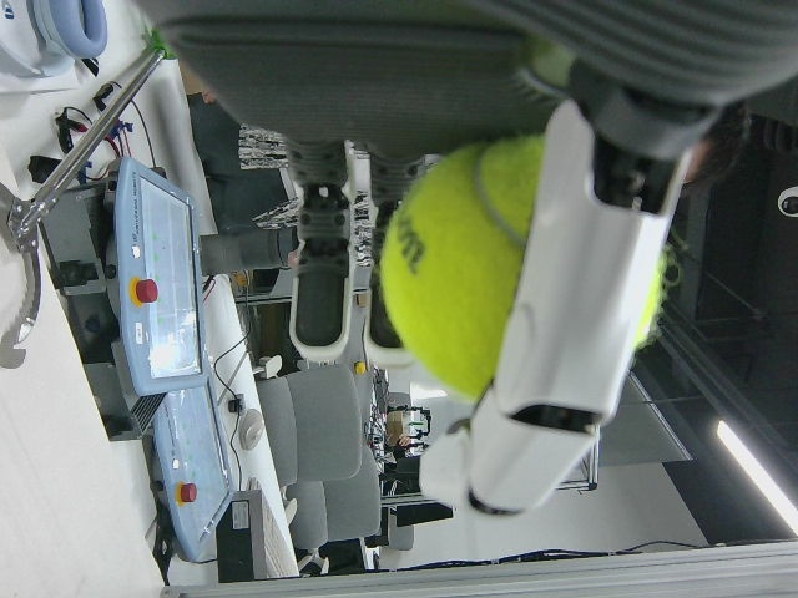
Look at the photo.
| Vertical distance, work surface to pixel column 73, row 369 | 0.0 cm. |
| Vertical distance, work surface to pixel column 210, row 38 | 33.2 cm. |
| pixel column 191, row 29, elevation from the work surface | 33.0 cm. |
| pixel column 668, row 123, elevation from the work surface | 38.9 cm. |
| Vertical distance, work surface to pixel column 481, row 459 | 36.6 cm. |
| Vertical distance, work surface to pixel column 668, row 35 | 38.5 cm. |
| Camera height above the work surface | 35.8 cm. |
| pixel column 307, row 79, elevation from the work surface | 34.4 cm. |
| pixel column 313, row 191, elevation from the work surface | 32.9 cm. |
